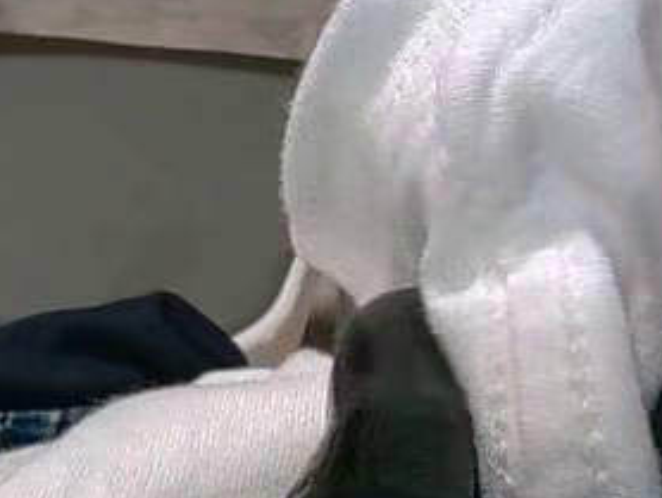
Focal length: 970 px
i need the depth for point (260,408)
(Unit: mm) 114 millimeters
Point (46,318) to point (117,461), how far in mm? 213 millimeters
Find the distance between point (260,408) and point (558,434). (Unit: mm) 55 millimeters
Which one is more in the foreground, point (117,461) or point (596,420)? point (596,420)
